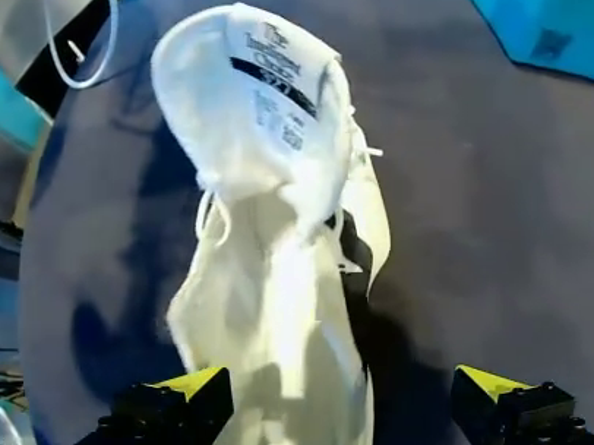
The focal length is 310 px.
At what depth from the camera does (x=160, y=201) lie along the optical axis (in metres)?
0.263

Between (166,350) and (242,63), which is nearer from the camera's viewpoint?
(242,63)

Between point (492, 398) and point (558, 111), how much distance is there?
31.4 centimetres

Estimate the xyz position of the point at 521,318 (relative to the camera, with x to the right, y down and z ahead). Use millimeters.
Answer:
(163, 67, 174)

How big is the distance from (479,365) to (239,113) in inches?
8.37

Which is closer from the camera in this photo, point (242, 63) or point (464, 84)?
point (242, 63)

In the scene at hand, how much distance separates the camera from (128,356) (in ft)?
0.737

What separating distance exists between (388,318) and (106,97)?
0.439 meters

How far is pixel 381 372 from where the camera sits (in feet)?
0.607

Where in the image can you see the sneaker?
(278, 280)

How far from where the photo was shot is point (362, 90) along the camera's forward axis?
260mm

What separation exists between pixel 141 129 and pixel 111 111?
8.3 centimetres

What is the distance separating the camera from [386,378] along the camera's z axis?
0.183 metres

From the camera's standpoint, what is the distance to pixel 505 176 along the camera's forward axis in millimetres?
210

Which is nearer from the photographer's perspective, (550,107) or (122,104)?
(550,107)

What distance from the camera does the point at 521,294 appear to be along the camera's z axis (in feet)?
0.588

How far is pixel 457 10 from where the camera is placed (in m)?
0.285

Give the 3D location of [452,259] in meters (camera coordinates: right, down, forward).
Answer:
(0.111, 0.025, 0.199)
